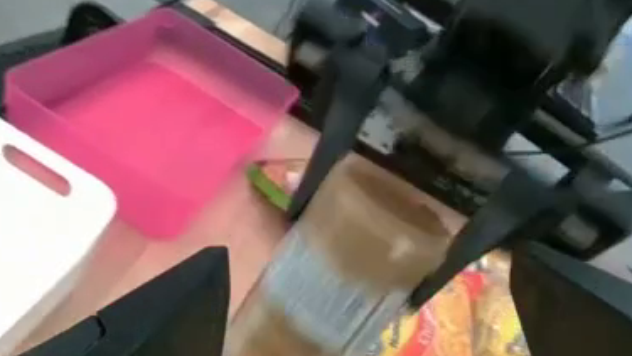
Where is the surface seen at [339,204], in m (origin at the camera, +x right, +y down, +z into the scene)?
(0.009, 0.010, 0.211)

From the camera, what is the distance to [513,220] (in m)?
0.235

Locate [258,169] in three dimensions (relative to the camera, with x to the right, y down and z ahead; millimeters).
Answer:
(-60, -9, 575)

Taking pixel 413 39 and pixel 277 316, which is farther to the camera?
pixel 413 39

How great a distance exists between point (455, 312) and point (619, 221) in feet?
0.909

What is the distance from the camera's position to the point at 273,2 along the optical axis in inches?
123.68

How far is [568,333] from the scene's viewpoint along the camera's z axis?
0.284ft

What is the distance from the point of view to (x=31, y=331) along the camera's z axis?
0.358 m

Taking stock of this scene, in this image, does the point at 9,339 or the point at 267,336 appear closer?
the point at 267,336

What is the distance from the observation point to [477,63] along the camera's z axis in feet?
0.820

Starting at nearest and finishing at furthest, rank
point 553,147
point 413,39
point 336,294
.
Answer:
point 336,294 → point 553,147 → point 413,39

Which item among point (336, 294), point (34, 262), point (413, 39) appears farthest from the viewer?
point (413, 39)

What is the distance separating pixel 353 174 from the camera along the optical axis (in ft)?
0.759

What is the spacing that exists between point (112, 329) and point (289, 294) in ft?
0.506

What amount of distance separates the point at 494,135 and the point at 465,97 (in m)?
0.023

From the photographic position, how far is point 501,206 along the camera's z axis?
0.779 feet

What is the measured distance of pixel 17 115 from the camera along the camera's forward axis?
1.429 feet

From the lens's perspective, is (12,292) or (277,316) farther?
(12,292)

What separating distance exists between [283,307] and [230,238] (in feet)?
0.950

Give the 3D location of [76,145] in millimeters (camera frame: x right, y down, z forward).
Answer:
(-190, -26, 433)

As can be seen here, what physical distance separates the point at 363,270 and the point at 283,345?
0.048 metres

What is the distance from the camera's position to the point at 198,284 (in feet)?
0.286

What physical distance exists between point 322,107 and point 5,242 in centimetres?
24.1
